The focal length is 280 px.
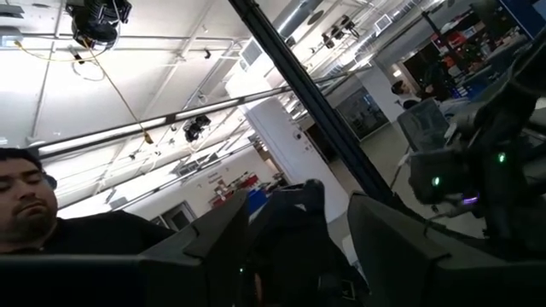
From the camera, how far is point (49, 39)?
2146 millimetres

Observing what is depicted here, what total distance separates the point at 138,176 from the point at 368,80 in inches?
169.84

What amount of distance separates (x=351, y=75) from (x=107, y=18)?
3.86m

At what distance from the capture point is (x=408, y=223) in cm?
7.6

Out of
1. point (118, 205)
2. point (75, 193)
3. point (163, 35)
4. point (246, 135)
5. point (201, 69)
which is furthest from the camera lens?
point (246, 135)

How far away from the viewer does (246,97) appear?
12.703 feet

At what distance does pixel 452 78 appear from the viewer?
3.93 m

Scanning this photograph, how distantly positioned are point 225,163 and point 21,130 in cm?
299.5

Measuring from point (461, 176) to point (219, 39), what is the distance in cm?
362.7

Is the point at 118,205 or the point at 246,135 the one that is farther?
the point at 246,135

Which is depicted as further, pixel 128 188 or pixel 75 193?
pixel 128 188

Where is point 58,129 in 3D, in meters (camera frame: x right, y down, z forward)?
(-2.322, -0.282, 2.960)

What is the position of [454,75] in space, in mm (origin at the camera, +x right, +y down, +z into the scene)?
(2662, -1171, 4019)

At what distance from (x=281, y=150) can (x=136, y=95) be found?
2.05m

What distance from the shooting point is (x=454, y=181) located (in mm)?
374

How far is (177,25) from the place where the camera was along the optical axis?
112.09 inches

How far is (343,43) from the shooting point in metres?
4.81

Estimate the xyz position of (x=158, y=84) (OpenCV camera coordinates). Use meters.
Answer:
(-1.439, -0.883, 3.451)

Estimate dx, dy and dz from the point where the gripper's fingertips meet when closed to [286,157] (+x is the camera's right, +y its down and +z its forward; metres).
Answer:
(0.185, 0.013, 3.988)

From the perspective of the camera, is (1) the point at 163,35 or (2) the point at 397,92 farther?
(2) the point at 397,92

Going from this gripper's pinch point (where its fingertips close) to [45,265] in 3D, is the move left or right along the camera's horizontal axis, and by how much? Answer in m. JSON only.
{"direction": "left", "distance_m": 0.039}

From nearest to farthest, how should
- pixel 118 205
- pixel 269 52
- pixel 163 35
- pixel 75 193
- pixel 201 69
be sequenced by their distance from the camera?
pixel 269 52 < pixel 163 35 < pixel 201 69 < pixel 75 193 < pixel 118 205

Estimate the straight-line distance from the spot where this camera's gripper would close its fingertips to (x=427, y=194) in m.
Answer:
0.34

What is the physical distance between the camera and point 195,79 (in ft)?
12.70

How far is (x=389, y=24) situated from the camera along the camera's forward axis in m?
4.58

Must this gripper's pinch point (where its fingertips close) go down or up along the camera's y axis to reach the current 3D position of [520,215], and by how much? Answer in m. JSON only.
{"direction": "down", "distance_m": 0.056}

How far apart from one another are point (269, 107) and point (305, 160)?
3.186ft
